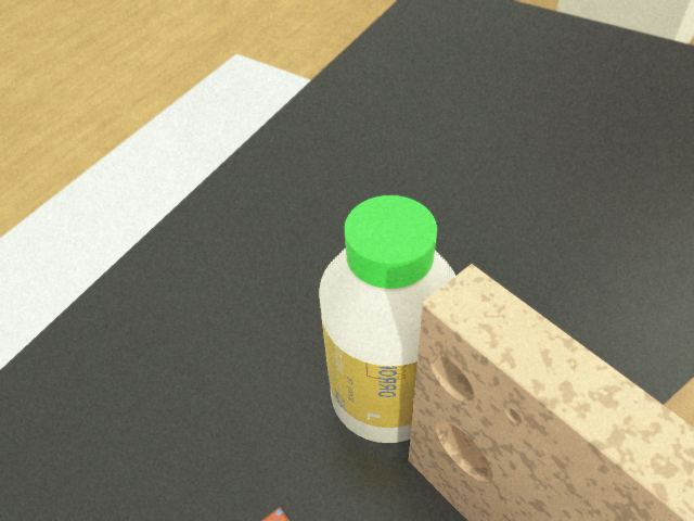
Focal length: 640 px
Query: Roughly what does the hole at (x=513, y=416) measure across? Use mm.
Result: 6
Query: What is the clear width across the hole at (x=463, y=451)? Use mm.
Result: 26
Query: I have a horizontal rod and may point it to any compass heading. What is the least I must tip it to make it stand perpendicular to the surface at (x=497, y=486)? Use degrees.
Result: 0
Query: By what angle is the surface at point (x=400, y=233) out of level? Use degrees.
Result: 0
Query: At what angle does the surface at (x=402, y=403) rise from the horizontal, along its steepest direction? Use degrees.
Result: 90
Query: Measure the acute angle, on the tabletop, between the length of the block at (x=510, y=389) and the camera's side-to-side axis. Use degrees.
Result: 48
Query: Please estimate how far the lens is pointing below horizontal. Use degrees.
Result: 50
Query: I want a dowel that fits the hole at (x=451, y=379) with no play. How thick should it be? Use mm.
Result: 18
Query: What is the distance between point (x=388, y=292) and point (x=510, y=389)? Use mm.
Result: 55
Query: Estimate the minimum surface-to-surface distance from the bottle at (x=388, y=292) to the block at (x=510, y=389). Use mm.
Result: 4
